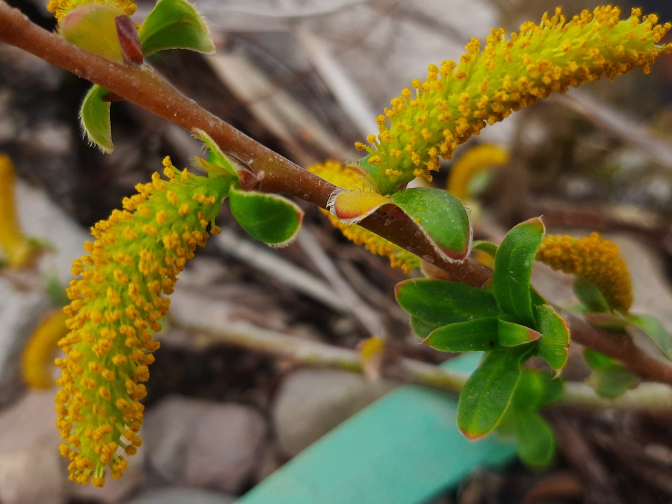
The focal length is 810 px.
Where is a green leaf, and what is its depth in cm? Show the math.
Position in the image: (516, 270)
Endpoints: (511, 314), (526, 220)
Size in pixels = √((526 - 511)² + (314 - 220)²) = 95 px
Actual size ≈ 1.2 cm
Depth = focal length × actual size / size in pixels = 810 × 1.2 / 95 = 10.2 cm
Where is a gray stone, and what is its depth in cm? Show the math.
Position in the image: (203, 443)
Endpoints: (144, 434), (259, 449)
Size in pixels = √((259 - 144)² + (449 - 434)²) = 116 px
Actual size ≈ 2.6 cm
Depth = focal length × actual size / size in pixels = 810 × 2.6 / 116 = 18.2 cm
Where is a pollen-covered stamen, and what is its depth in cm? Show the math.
Position in the image: (126, 316)
Endpoints: (72, 478), (174, 168)
Size in pixels = √((174 - 72)² + (478 - 168)²) = 326 px
Actual size ≈ 3.7 cm
Depth = focal length × actual size / size in pixels = 810 × 3.7 / 326 = 9.2 cm
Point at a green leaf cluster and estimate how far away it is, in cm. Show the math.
Position in the image: (499, 337)
Endpoints: (480, 247), (529, 462)
Size in pixels = √((529 - 480)² + (462 - 247)²) = 221 px
Actual size ≈ 2.9 cm
Depth = focal length × actual size / size in pixels = 810 × 2.9 / 221 = 10.6 cm
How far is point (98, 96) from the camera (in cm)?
9.8
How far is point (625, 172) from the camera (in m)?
0.259
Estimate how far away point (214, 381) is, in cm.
20.0
